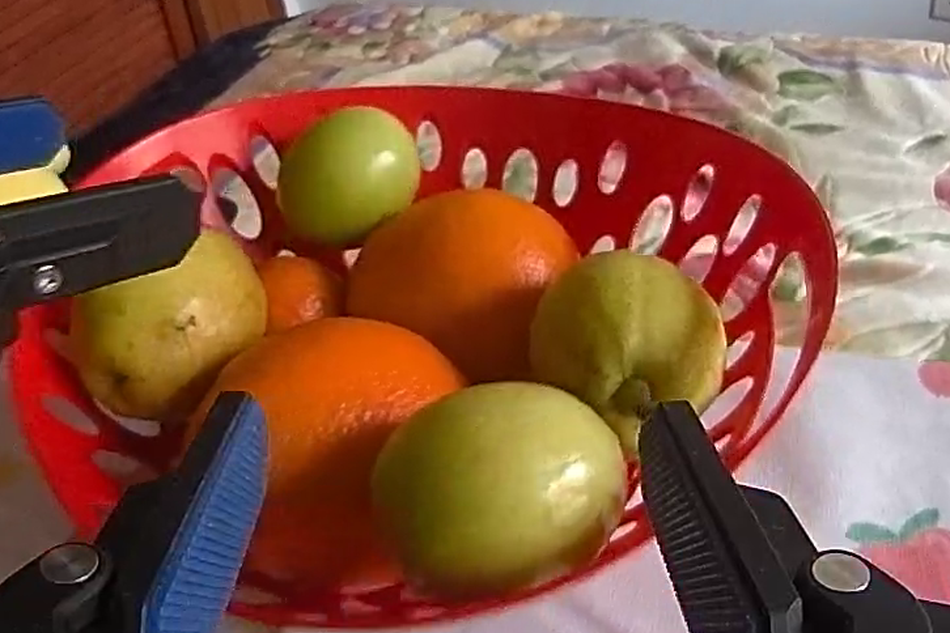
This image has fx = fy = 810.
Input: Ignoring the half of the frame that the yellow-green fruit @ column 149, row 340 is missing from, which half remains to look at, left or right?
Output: left
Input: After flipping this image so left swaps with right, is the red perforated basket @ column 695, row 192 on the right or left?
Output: left
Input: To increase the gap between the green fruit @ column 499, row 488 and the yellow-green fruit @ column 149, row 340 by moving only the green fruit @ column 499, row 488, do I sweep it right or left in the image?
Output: right
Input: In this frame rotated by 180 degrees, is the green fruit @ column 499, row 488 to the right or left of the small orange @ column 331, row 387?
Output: left
